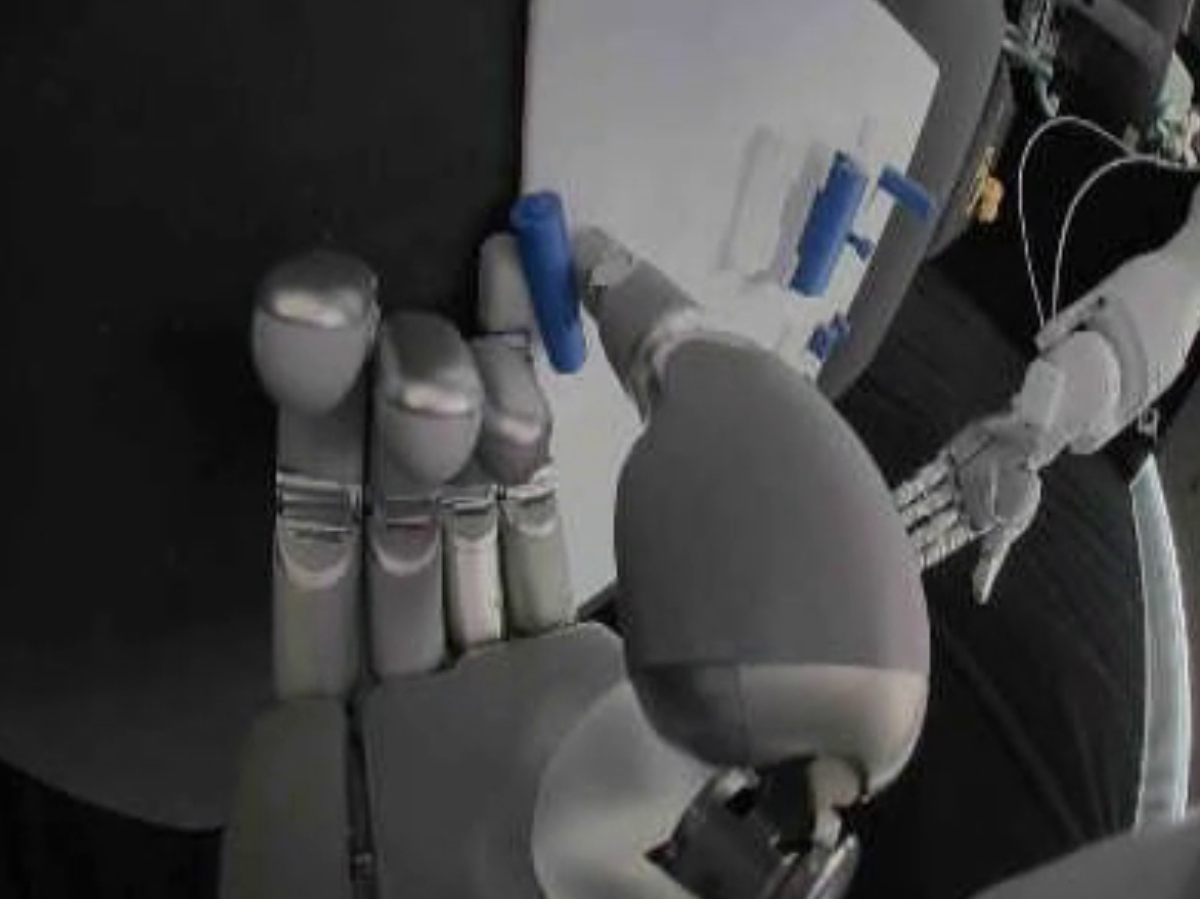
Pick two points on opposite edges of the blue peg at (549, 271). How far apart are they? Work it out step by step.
True size ≈ 5.5 cm
Edge pixels: (530, 193), (575, 372)
Size in the image = √((575 - 530)² + (372 - 193)²) = 185 px
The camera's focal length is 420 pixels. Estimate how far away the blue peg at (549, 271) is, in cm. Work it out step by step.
Distance = focal length · true size / size in the image = 420 · 5.5 / 185 = 12.5 cm
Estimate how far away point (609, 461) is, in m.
0.227
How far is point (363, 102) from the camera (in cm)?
8.5
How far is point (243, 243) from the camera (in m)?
0.084
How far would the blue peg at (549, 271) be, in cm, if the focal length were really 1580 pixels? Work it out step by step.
Distance = focal length · true size / size in the image = 1580 · 5.5 / 185 = 47.0 cm
